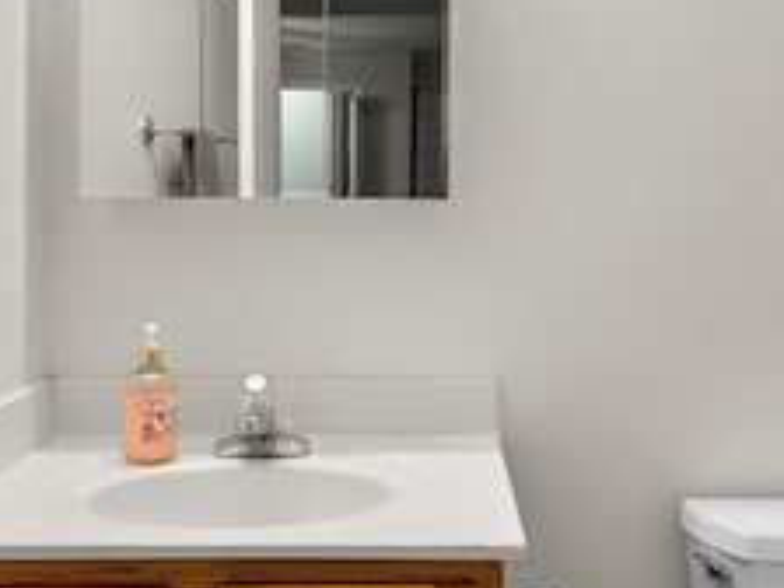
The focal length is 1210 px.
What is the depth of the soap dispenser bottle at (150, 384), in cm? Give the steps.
Opposite edges: (151, 322), (150, 466)
Physical size: about 22.3 cm
Size in pixels = sqrt((151 - 150)^2 + (466 - 322)^2) = 144 px
Depth = focal length * physical size / size in pixels = 1210 * 22.3 / 144 = 187.4 cm
